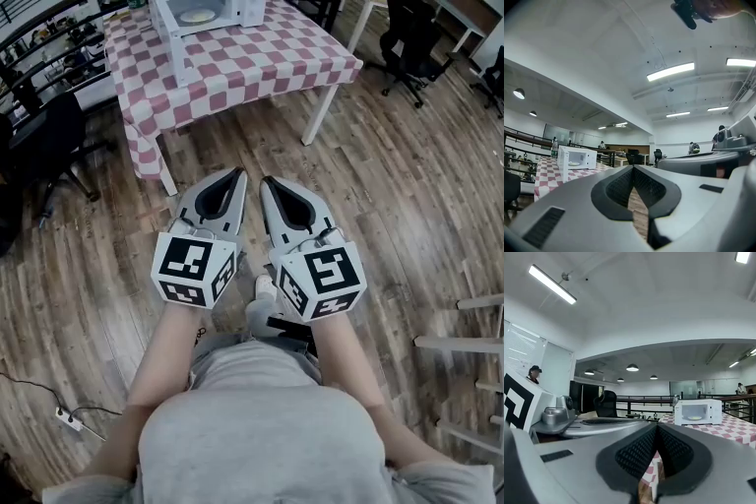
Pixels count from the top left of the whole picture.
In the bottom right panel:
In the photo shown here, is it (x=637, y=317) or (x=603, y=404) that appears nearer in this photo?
(x=603, y=404)

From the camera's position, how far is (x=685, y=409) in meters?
1.024

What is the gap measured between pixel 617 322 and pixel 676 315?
1.687m

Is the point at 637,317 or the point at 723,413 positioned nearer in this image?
the point at 723,413

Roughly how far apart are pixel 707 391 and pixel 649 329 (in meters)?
5.633

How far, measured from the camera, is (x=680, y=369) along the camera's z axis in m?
5.554

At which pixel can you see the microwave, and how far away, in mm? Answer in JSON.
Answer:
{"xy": [697, 412], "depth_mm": 952}

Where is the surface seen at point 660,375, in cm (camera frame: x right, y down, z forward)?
(196.7, -14.9, 609.8)

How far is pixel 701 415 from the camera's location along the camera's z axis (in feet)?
3.017

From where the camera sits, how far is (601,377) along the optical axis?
6350 millimetres

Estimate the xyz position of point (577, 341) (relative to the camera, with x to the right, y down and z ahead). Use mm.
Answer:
(-1837, -1210, 3187)

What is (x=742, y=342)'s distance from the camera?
102.2 cm

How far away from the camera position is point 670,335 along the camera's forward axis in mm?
1785

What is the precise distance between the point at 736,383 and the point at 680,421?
626.2 centimetres

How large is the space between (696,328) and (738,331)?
3.099 ft

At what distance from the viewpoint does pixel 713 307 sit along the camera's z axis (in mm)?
1361

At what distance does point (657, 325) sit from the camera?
1992 mm

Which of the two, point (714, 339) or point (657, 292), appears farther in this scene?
point (657, 292)
